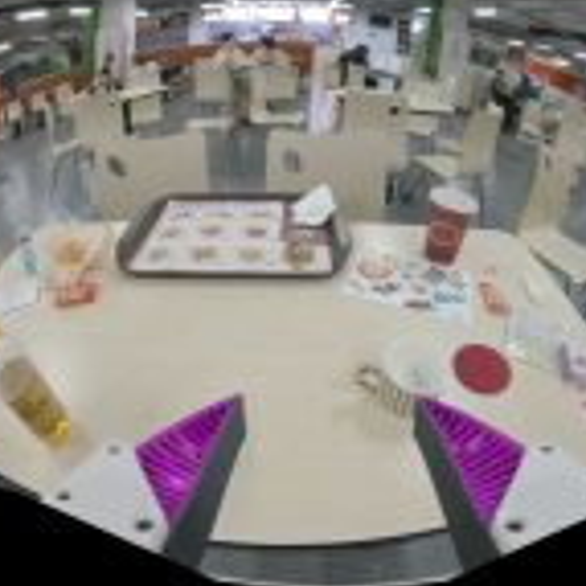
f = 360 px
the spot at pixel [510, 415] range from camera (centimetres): 37.7
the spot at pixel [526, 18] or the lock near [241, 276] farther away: not in view
